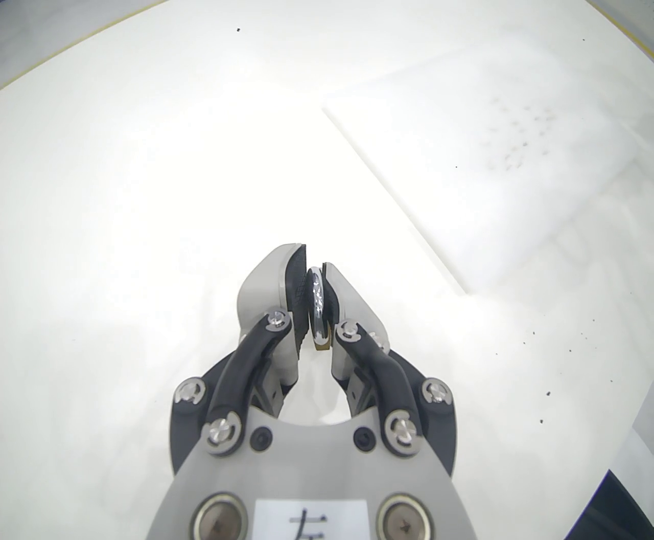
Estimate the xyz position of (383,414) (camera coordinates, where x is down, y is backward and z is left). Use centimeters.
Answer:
(3.8, -6.3, -1.8)

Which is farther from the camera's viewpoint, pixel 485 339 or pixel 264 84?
pixel 264 84

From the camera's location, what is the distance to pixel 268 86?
0.687ft

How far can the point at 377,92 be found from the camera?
0.706ft

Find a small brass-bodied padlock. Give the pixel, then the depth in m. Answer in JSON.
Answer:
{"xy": [318, 307], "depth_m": 0.107}

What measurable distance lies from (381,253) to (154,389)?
0.18 m

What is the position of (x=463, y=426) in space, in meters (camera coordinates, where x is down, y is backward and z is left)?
(0.104, -0.158, -0.098)

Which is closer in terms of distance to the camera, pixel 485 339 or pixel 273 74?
pixel 485 339

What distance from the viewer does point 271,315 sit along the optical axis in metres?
0.09

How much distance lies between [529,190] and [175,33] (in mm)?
364

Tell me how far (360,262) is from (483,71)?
0.817 ft

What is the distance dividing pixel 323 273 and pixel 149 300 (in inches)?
4.88

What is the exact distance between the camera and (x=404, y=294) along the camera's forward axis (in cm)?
17.5

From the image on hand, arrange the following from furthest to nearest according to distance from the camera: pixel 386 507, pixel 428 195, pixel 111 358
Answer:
pixel 428 195
pixel 111 358
pixel 386 507

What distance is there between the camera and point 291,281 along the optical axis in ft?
0.35

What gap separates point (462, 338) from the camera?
0.560 ft

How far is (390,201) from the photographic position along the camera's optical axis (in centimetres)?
19.0

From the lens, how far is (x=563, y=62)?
0.26m
